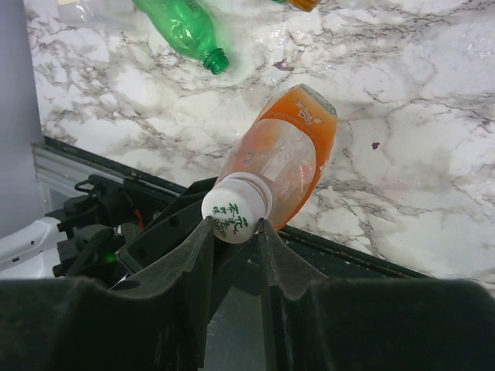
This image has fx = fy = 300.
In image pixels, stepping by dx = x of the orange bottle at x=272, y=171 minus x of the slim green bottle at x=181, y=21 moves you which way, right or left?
right
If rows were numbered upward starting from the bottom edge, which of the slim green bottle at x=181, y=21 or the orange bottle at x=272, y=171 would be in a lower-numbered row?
the orange bottle
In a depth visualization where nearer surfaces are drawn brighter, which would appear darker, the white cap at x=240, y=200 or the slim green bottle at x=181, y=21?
the slim green bottle
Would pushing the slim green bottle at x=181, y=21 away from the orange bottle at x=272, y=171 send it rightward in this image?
no
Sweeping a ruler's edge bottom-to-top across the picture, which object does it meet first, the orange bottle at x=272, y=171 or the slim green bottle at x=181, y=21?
the orange bottle
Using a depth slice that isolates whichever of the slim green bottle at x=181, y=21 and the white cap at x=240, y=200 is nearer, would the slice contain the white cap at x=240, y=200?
yes
